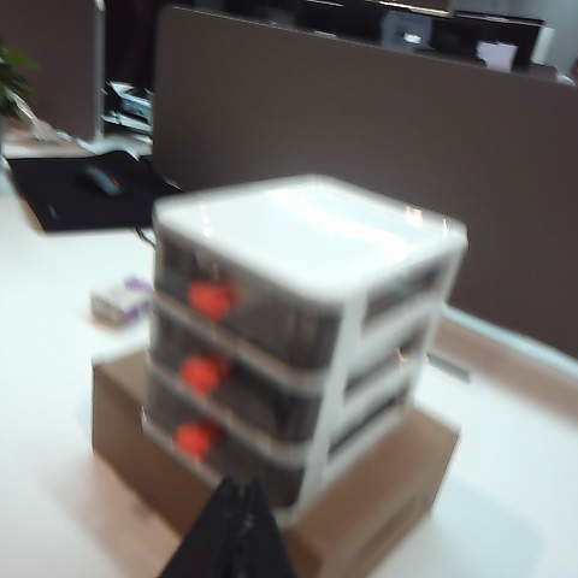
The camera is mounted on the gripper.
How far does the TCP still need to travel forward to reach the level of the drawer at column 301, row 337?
roughly 5.8in
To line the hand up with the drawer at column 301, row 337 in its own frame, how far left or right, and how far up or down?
right: 0.4in, then down: 2.9in
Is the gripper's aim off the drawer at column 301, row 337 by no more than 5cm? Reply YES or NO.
NO
